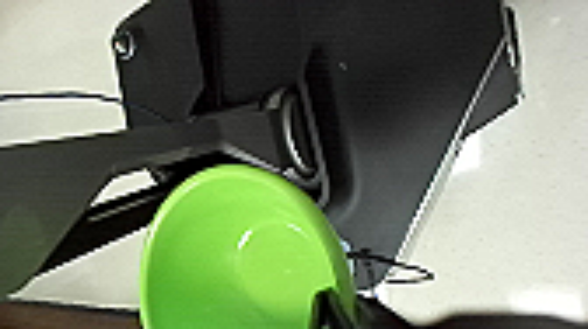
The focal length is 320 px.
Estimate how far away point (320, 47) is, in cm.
42.0
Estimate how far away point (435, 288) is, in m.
0.720
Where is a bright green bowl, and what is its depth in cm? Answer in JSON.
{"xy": [243, 250], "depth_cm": 18.8}
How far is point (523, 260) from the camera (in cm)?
63.6
